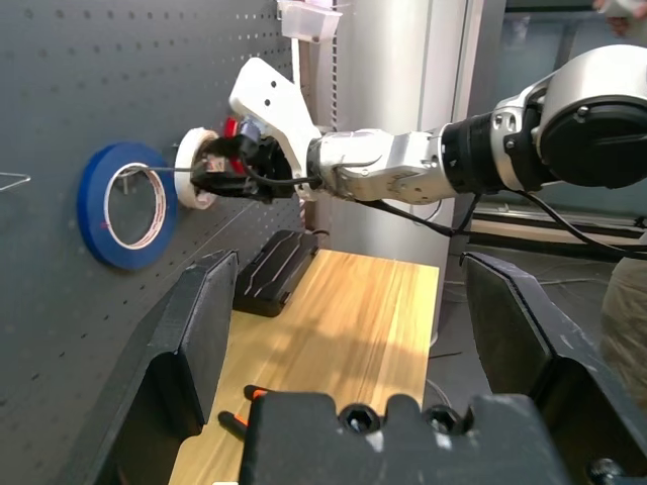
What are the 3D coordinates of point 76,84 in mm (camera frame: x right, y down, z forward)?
(-191, -124, 310)

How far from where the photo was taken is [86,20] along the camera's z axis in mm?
311

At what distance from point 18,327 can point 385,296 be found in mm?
456

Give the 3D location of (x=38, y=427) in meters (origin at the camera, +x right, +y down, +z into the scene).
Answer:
(-0.225, 0.149, 0.316)

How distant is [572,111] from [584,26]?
67.69 inches

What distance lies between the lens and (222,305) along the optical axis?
11.2 cm

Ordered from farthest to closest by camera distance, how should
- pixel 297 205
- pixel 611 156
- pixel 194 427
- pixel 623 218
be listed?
1. pixel 623 218
2. pixel 297 205
3. pixel 611 156
4. pixel 194 427

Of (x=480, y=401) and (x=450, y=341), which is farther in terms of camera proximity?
(x=450, y=341)

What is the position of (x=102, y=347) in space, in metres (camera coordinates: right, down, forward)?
(-0.203, 0.097, 0.368)

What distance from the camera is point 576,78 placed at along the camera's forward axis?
8.89 inches

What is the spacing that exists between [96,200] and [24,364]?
136 mm

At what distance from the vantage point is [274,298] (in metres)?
0.565

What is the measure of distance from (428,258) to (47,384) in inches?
38.25

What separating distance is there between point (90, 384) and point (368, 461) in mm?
388

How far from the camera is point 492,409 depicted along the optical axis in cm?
6.2

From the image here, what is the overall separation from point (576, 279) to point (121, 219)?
1902mm

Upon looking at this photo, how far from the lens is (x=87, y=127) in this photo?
32.4 centimetres

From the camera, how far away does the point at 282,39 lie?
654 millimetres

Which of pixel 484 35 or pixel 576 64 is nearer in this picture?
pixel 576 64

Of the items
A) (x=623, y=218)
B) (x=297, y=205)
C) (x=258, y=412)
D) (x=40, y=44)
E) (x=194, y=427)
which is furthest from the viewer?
(x=623, y=218)

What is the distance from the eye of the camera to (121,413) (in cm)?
6.6

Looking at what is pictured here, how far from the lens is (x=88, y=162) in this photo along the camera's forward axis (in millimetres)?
329

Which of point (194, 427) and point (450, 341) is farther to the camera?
point (450, 341)
